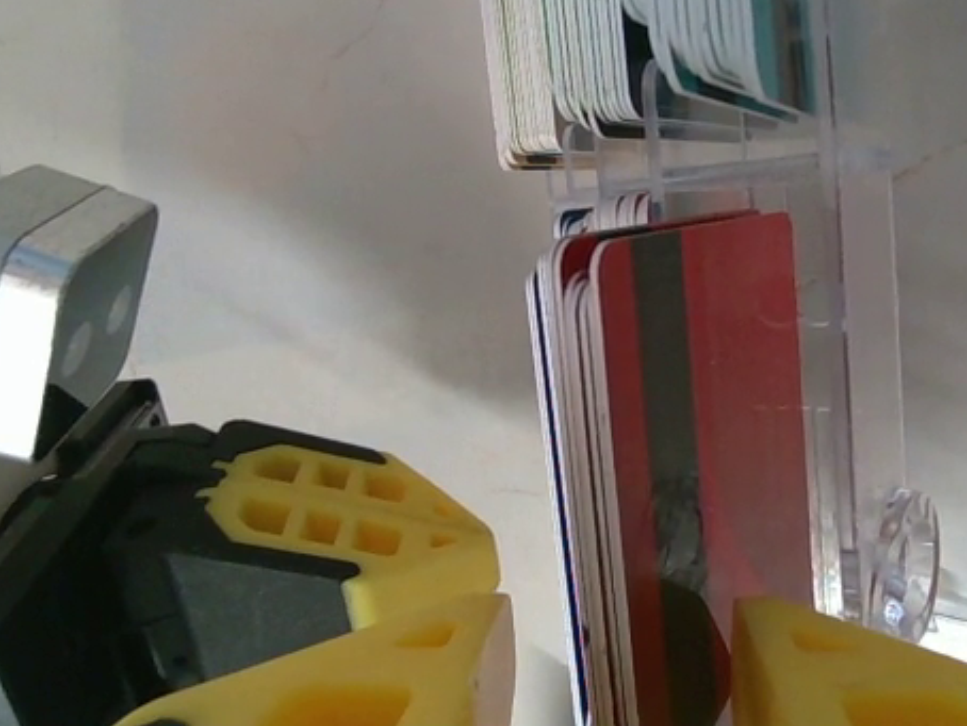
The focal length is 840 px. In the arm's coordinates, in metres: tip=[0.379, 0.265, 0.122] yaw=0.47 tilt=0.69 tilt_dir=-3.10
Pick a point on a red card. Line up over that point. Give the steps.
Red card: pixel (710, 463)
Where the gripper would land: (922, 411)
Gap right in the image: about 0.008 m, ignoring height (the point only appears left of the landing spot because of the viewpoint)
Gap up in the image: about 0.021 m, ignoring height (the point only appears below the landing spot because of the viewpoint)
Image right, in the arm's axes = (cos(yaw), sin(yaw)) = (cos(0.47), sin(0.47)) = (0.892, 0.453)
Image up, in the arm's axes = (-sin(yaw), cos(yaw)) = (-0.453, 0.892)
Move = gap right * image right + gap up * image up = 0.008 * (0.892, 0.453) + 0.021 * (-0.453, 0.892) = (-0.002, 0.022) m
Target = tip + move = (0.379, 0.265) + (-0.002, 0.022) = (0.377, 0.287) m
Length of the move = sqrt((-0.002)^2 + 0.022^2) = 0.022 m
Lined up already (within 0.02 m)? 0.022 >= 0.02, so no
